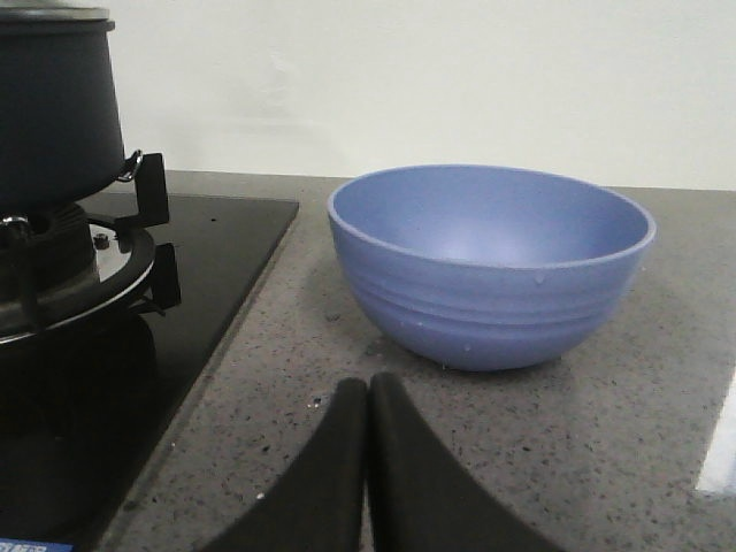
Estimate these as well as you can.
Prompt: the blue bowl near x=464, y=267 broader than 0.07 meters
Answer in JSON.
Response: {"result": true}

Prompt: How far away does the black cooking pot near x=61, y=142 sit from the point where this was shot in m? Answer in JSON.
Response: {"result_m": 0.271}

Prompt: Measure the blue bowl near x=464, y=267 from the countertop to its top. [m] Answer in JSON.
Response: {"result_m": 0.078}

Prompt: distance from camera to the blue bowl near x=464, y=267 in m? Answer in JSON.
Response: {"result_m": 0.206}

